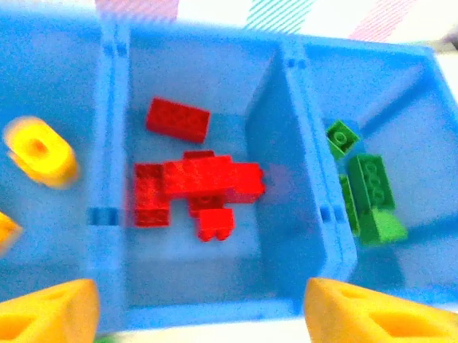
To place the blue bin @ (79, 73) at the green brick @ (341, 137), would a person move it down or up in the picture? down
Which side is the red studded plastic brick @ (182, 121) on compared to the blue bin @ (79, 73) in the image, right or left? right
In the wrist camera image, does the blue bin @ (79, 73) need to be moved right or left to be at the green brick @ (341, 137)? right
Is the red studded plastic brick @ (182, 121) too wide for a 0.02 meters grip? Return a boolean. true
